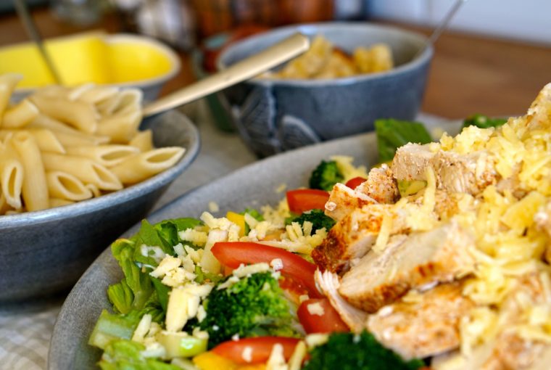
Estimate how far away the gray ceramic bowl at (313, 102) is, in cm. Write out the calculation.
Edges: (224, 103), (434, 51)
Actual size ≈ 13.6 cm
Apparent size = √((434 - 224)² + (103 - 51)²) = 216 px
Focal length ≈ 1150 px
Distance from the camera = focal length · actual size / apparent size = 1150 · 13.6 / 216 = 72.4 cm
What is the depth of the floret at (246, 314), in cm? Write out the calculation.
Edges: (198, 324), (291, 310)
Actual size ≈ 3.8 cm
Apparent size = √((291 - 198)² + (324 - 310)²) = 94 px
Distance from the camera = focal length · actual size / apparent size = 1150 · 3.8 / 94 = 46.5 cm
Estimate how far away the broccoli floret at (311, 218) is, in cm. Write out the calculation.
Edges: (287, 225), (328, 216)
Actual size ≈ 2.0 cm
Apparent size = √((328 - 287)² + (225 - 216)²) = 42 px
Distance from the camera = focal length · actual size / apparent size = 1150 · 2.0 / 42 = 54.8 cm
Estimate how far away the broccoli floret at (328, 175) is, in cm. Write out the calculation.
Edges: (309, 179), (344, 179)
Actual size ≈ 1.8 cm
Apparent size = 344 - 309 = 35 px
Distance from the camera = focal length · actual size / apparent size = 1150 · 1.8 / 35 = 59.1 cm
